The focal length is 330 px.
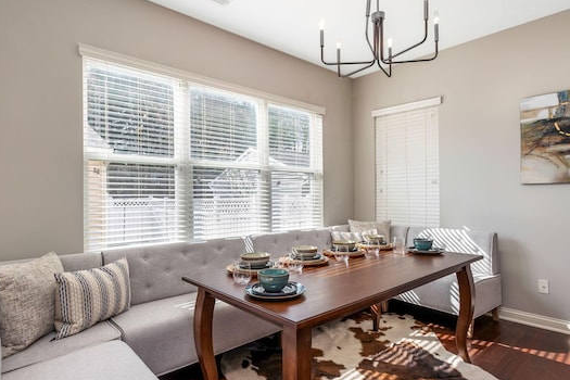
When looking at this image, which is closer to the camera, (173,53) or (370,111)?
(173,53)

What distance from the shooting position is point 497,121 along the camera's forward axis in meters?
3.41

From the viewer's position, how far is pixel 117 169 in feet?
8.43

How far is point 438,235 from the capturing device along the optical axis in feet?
11.6

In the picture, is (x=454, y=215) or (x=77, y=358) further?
(x=454, y=215)

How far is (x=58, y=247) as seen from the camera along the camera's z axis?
7.47ft

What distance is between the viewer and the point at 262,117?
356 centimetres

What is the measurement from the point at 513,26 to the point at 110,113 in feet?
12.3

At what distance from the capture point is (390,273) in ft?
6.01

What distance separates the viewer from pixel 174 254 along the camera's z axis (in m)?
2.55

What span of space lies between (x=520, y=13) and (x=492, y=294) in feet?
8.36

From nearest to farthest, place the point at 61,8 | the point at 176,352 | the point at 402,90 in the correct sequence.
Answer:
the point at 176,352
the point at 61,8
the point at 402,90

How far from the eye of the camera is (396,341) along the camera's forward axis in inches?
107

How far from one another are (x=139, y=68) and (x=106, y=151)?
2.39 feet

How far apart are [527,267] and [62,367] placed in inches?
147

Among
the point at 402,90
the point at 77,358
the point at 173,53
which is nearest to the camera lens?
the point at 77,358

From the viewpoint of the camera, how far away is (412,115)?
408 centimetres

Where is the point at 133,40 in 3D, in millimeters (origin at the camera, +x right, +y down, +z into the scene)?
(-1227, -1199, 2701)

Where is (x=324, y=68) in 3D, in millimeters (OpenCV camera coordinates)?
(486, -1517, 4282)

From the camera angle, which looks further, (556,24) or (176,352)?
(556,24)

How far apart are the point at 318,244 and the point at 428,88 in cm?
218

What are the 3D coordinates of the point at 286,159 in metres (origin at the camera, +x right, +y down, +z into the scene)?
(0.01, -0.35, 3.81)

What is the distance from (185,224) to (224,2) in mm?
1905
